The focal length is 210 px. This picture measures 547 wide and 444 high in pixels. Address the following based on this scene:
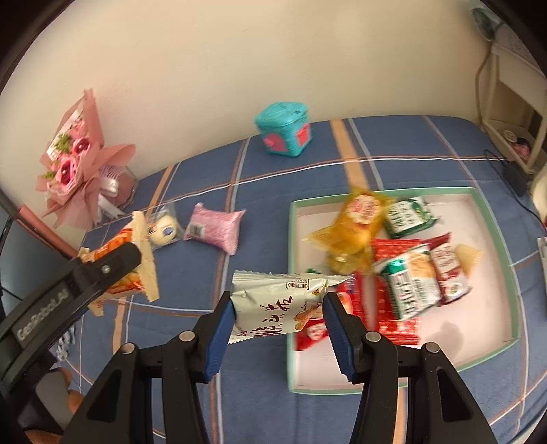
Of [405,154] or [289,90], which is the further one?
[289,90]

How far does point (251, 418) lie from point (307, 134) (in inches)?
18.01

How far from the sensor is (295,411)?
176 millimetres

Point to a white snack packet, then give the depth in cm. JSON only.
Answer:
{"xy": [273, 309], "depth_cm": 10.7}

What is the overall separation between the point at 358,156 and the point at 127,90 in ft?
1.870

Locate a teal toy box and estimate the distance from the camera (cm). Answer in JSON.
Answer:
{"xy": [283, 129], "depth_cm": 31.5}

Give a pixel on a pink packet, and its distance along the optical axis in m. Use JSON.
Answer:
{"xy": [215, 226], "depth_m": 0.291}

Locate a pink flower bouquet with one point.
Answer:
[75,167]

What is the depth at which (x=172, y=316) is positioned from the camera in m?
0.276

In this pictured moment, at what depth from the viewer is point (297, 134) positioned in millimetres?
332

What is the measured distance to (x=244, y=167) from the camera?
387mm

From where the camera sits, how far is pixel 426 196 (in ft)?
0.787

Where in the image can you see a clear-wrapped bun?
(162, 230)

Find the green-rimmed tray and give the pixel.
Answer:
(492,225)

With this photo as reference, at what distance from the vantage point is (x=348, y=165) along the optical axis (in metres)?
0.315

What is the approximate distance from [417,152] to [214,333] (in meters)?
0.407

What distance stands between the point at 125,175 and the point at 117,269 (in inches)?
21.36

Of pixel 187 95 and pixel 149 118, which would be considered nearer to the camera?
pixel 187 95

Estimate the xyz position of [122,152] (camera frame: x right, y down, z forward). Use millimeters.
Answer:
(-341, -194, 341)

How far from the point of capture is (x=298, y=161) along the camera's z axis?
35.6 centimetres

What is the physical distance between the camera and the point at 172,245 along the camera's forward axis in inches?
13.56

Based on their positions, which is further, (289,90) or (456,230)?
(289,90)

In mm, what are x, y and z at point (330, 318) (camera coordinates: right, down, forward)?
(27, 39, 98)
